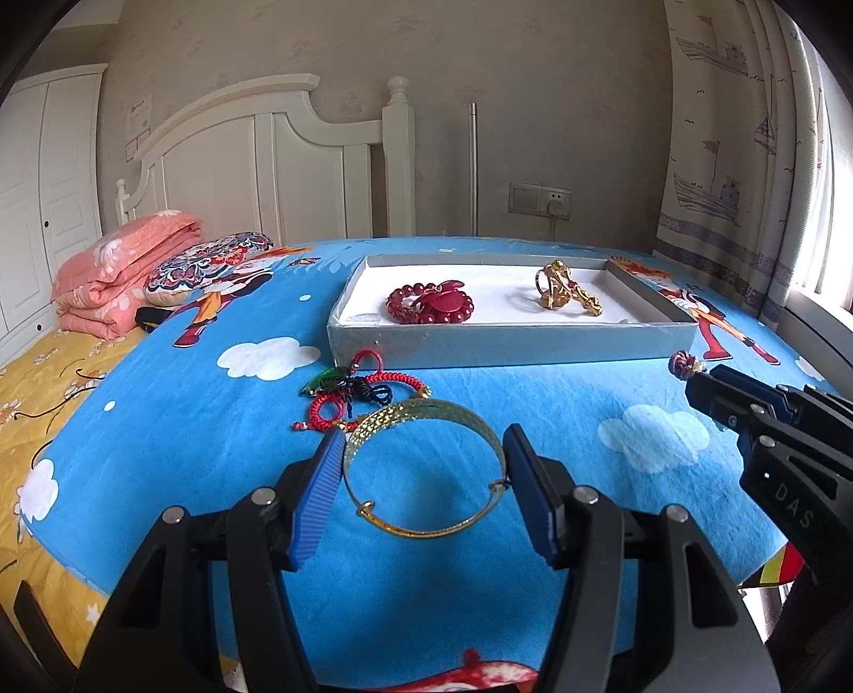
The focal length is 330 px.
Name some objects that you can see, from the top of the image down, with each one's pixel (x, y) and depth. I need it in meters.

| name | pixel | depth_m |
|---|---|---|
| white wooden headboard | [255, 154] | 0.821 |
| wall power socket | [523, 198] | 0.812 |
| colorful patterned pillow | [196, 267] | 0.589 |
| gold jewelry | [562, 288] | 0.271 |
| white shallow box | [508, 325] | 0.199 |
| red braided bracelet | [315, 421] | 0.169 |

